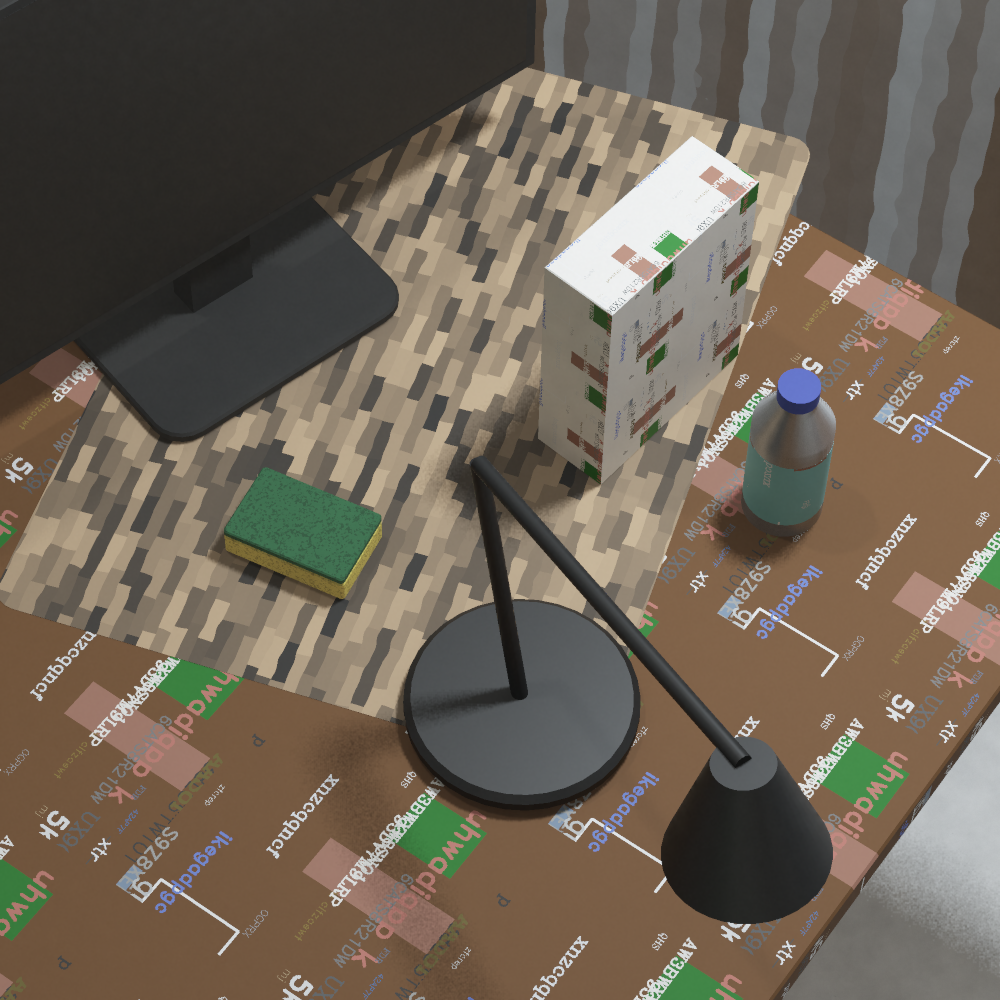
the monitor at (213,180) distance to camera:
233 centimeters
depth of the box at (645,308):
224 centimeters
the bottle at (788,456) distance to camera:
227 centimeters
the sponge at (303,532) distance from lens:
232 centimeters
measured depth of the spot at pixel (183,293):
244 centimeters
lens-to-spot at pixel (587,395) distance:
230 centimeters
